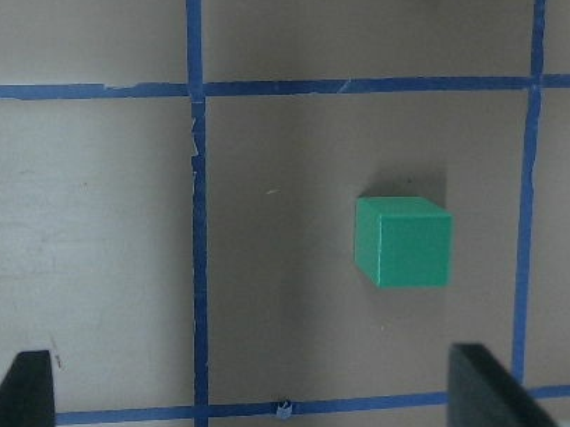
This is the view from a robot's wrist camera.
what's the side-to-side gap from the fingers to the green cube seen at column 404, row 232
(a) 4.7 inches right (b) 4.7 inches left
(a)
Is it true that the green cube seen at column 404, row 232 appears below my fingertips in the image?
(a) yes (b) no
(b)
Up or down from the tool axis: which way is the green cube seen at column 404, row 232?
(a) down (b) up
(a)
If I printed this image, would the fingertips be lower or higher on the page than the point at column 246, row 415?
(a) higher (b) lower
(a)
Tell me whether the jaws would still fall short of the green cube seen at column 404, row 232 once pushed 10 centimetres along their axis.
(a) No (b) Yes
(b)
